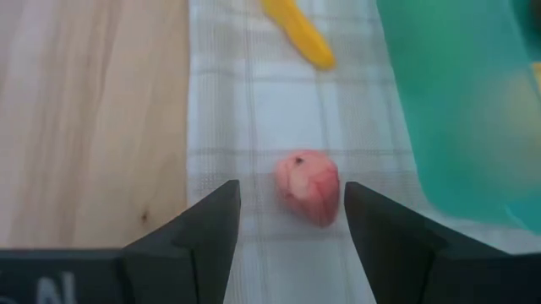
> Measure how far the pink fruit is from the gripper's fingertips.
11 mm
